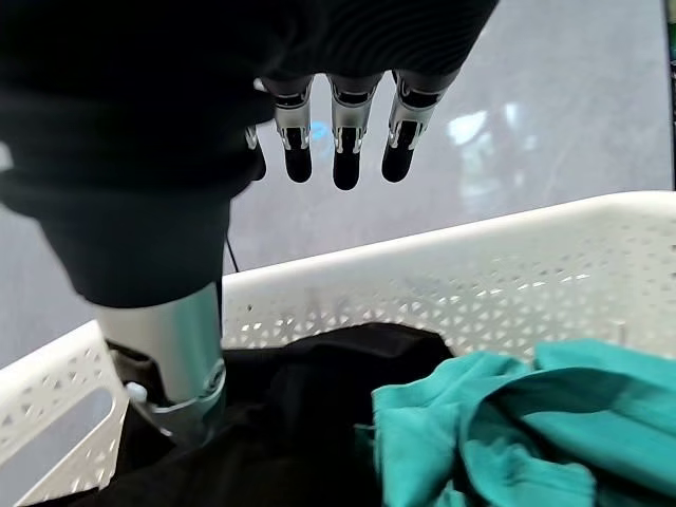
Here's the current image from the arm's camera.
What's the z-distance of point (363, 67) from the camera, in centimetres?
6.8
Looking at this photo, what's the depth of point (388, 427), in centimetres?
13.5
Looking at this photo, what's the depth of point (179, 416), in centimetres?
7.7
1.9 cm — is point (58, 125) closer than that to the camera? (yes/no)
no
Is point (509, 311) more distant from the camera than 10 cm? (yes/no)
yes
